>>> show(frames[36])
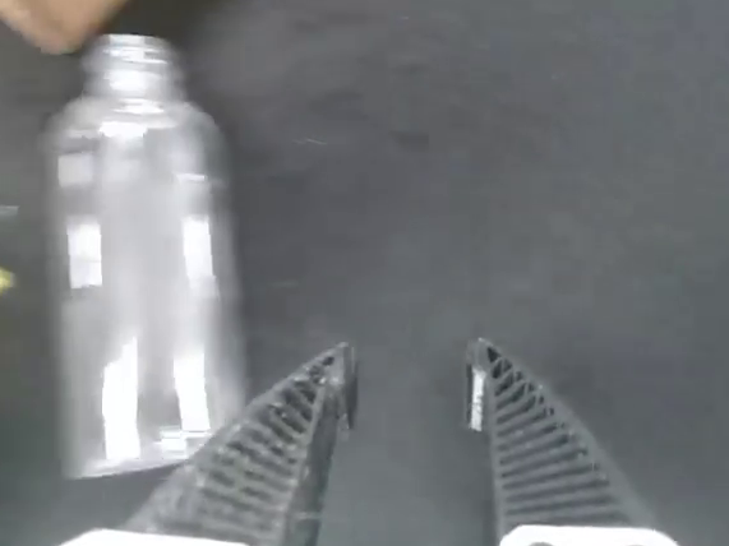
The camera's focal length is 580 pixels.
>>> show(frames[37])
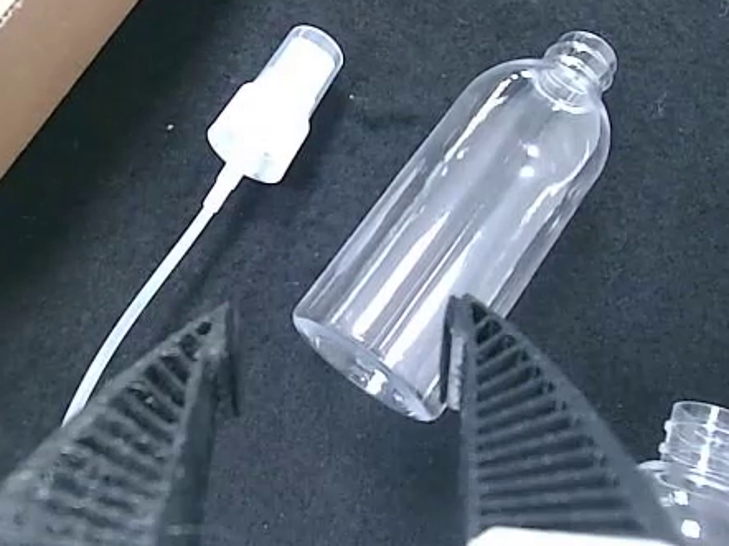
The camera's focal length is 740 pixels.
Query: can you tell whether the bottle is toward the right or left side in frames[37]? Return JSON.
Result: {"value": "right"}
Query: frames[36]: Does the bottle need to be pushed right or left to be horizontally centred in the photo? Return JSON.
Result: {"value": "right"}
